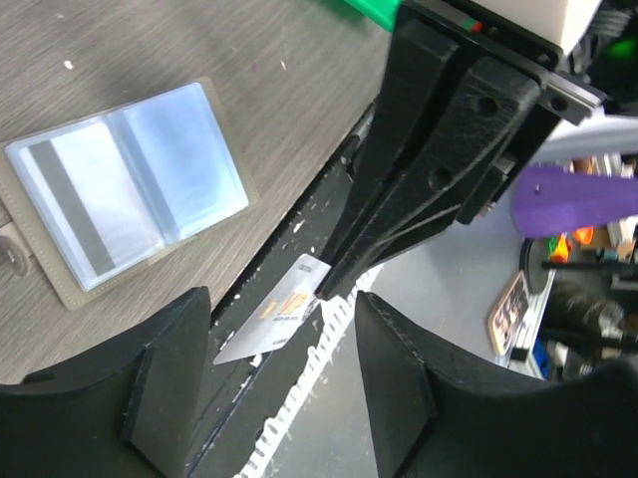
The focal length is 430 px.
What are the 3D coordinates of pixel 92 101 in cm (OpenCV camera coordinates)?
(-14.6, -8.9, 26.6)

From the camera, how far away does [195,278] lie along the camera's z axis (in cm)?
32.0

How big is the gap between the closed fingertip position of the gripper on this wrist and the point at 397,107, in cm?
8.5

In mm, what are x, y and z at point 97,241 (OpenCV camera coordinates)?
(-138, 2, 258)

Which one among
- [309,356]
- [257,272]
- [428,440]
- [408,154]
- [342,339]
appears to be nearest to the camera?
[428,440]

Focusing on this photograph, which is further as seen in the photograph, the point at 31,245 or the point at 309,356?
the point at 309,356

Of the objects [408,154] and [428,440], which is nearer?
[428,440]

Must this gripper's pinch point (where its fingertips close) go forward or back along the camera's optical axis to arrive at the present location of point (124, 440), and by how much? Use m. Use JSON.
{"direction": "back", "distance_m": 0.079}

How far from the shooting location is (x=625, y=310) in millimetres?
3411

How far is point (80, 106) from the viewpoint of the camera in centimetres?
26.0

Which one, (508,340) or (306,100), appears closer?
(306,100)

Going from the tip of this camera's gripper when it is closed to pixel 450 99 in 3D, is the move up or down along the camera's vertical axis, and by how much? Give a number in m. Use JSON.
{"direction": "up", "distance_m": 0.071}

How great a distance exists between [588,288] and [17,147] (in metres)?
3.74

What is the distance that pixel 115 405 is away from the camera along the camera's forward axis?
0.07 m

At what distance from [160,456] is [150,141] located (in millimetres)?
231

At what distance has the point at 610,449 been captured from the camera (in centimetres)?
3.9

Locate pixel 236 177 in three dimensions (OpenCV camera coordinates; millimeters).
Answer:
(-62, -46, 318)

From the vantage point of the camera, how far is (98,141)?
25.7cm

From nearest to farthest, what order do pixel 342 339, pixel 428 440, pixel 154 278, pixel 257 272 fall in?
pixel 428 440, pixel 154 278, pixel 257 272, pixel 342 339

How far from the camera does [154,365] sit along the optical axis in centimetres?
8.5

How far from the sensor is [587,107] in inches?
5.86

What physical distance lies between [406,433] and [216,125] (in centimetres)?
26.4

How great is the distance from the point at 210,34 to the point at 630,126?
13.99 inches

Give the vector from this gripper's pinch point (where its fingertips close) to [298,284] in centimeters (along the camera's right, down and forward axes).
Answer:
(0.5, 0.1, 4.2)

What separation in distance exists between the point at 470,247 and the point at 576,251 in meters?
0.44

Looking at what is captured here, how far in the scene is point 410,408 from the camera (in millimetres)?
84

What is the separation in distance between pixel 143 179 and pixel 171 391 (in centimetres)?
21.0
